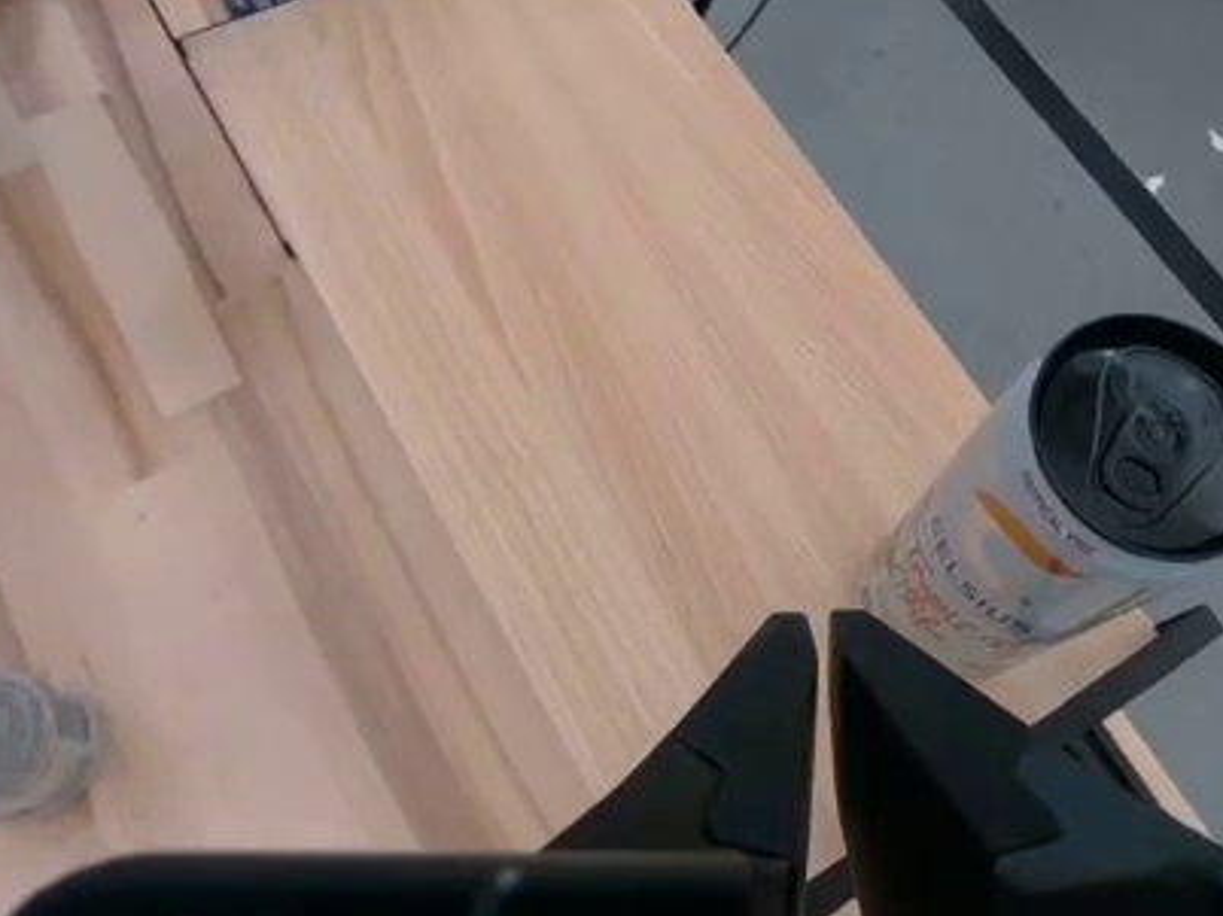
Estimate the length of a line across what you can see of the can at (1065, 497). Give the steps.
Actual size ≈ 5.1 cm
Edge pixels: (986, 418), (1161, 592)
Size in pixels = √((1161 − 986)² + (592 − 418)²) = 247 px
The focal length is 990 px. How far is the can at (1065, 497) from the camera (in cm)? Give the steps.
Depth = focal length × actual size ÷ size in pixels = 990 × 5.1 ÷ 247 = 20.4 cm
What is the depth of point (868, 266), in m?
0.392
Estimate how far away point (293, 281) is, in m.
0.524
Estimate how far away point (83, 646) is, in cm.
44.8
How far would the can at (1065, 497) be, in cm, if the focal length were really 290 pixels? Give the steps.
Depth = focal length × actual size ÷ size in pixels = 290 × 5.1 ÷ 247 = 6.0 cm
